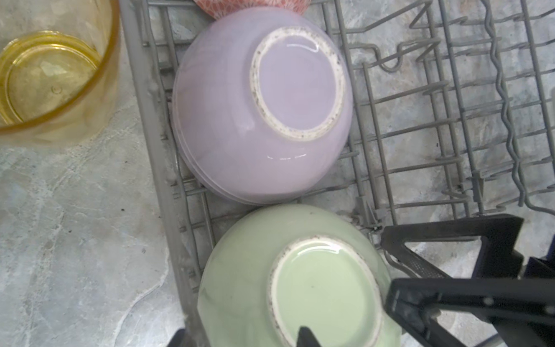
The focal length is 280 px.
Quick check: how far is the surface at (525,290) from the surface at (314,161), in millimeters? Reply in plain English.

Straight-line distance, the surface at (525,290) to the surface at (314,161): 89 mm.

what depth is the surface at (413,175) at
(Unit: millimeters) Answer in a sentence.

The camera is separated from the surface at (413,175) by 272 mm.

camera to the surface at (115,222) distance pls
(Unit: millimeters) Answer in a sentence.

The depth at the surface at (115,222) is 165 mm.

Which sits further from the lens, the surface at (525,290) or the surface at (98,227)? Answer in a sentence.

Of the surface at (98,227) and the surface at (525,290), the one sitting further away is the surface at (98,227).

